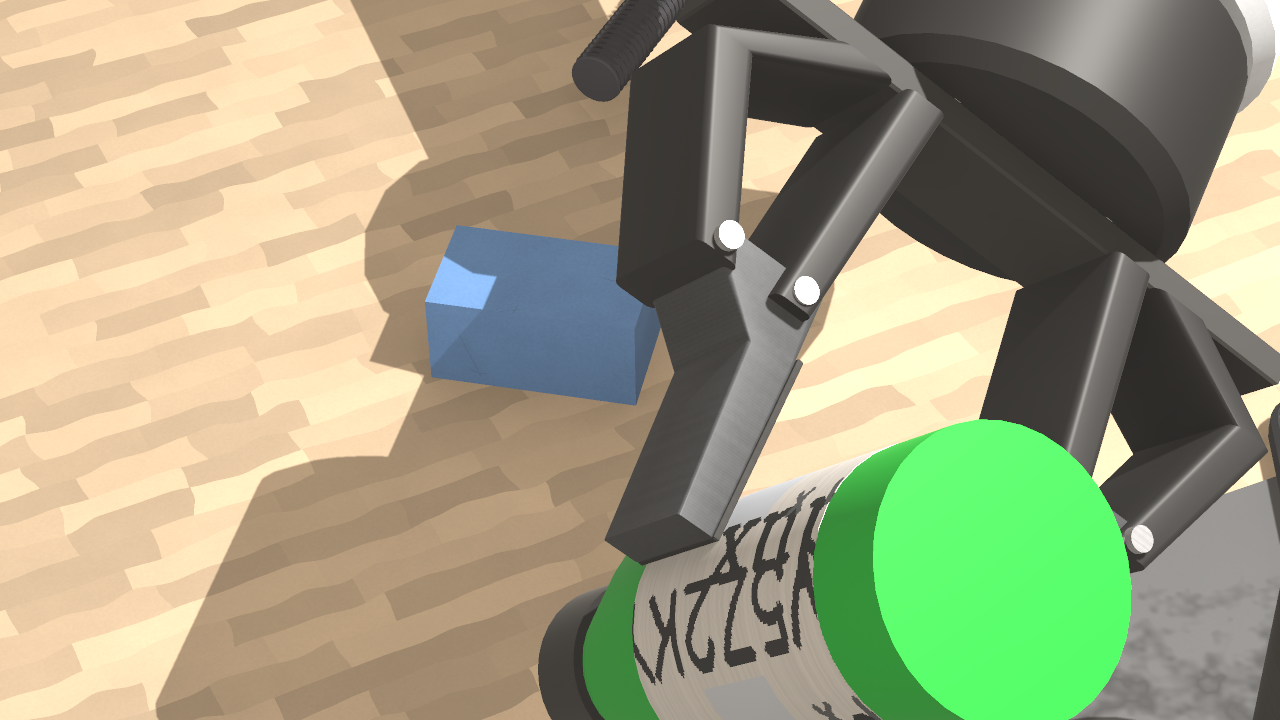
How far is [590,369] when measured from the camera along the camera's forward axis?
0.717 metres

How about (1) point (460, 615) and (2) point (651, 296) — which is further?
(1) point (460, 615)

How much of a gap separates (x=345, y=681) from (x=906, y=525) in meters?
0.304

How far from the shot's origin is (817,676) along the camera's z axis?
1.265ft

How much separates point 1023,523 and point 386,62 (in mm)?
484

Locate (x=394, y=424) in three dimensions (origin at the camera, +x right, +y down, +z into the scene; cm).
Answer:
(-6.4, 1.7, 71.9)

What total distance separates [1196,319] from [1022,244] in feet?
0.103

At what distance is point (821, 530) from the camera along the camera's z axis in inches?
15.10

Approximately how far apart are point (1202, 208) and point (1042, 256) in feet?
1.065

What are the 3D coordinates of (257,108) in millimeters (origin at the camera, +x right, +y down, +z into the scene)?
(-113, -74, 820)

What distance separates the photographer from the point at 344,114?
32.16 inches

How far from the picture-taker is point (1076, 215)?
45.8 cm

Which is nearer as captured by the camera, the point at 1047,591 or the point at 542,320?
the point at 1047,591

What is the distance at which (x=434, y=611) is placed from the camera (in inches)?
26.38

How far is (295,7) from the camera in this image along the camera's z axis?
85.8 centimetres

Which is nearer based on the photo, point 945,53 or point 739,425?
point 739,425

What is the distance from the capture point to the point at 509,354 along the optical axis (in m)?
0.720

